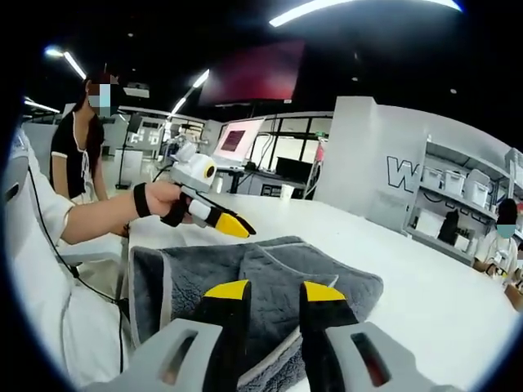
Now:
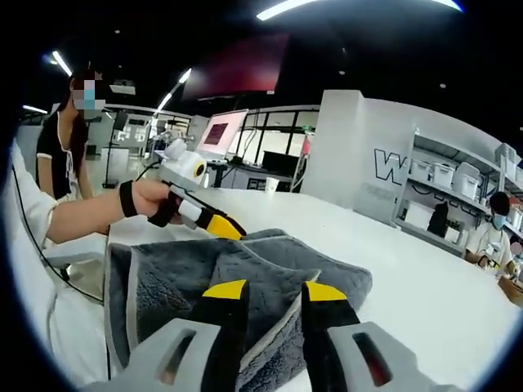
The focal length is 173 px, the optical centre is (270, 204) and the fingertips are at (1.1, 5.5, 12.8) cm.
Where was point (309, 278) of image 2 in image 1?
[326, 283]
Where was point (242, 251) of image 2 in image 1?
[264, 257]
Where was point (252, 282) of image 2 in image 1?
[275, 285]
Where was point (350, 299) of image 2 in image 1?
[362, 303]
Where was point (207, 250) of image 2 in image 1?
[231, 255]
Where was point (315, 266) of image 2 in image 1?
[331, 272]
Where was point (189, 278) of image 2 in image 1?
[215, 281]
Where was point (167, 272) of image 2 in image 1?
[195, 275]
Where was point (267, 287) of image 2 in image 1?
[289, 290]
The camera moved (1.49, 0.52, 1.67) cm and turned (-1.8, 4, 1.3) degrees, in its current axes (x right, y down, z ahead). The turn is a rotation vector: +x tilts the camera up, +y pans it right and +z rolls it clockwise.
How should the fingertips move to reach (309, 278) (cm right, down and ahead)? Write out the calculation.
Match in image 1: (326, 283)
Lens distortion: too large to triangulate
Estimated depth ≈ 18.6 cm
Right of the camera ≈ 4.6 cm
Down from the camera ≈ 8.7 cm
Offset = (right, down, depth) - fingertips = (4.6, 8.7, 18.6) - (1.1, 5.5, 12.8) = (3.5, 3.2, 5.8) cm
Is that point where the fingertips would close? no
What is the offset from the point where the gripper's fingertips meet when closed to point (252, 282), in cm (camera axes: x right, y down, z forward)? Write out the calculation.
Match in image 1: (275, 285)
Lens distortion: too large to triangulate
Estimated depth ≈ 18.3 cm
Right of the camera ≈ -2.0 cm
Down from the camera ≈ 8.9 cm
Offset = (right, down, depth) - fingertips = (-2.0, 8.9, 18.3) - (1.1, 5.5, 12.8) = (-3.1, 3.4, 5.5) cm
Is that point where the fingertips would close? no
